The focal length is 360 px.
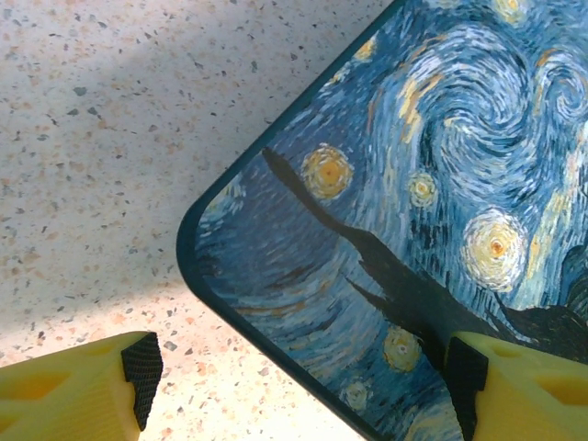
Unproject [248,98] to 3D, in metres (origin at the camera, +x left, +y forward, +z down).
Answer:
(0.020, 0.159, -0.054)

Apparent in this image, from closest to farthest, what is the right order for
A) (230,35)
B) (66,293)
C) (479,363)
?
1. (479,363)
2. (66,293)
3. (230,35)

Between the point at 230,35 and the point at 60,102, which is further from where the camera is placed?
the point at 230,35

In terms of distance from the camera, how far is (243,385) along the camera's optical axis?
147 mm

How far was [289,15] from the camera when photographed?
6.69 inches

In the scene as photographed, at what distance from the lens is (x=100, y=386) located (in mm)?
68

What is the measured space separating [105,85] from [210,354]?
11.5 centimetres

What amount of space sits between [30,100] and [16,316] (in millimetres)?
79

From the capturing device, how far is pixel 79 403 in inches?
2.45

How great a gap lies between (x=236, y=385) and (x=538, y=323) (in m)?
0.116

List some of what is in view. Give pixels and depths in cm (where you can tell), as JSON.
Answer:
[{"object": "box", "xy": [395, 211]}, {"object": "speckled counter", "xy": [102, 138], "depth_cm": 13.9}]

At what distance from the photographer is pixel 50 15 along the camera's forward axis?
0.451ft

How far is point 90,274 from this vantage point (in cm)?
13.3

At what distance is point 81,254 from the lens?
0.133m

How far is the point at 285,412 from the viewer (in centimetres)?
15.1

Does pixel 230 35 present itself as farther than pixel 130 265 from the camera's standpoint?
Yes

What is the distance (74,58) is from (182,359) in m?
0.126

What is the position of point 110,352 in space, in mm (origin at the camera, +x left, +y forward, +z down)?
(40, 77, 29)
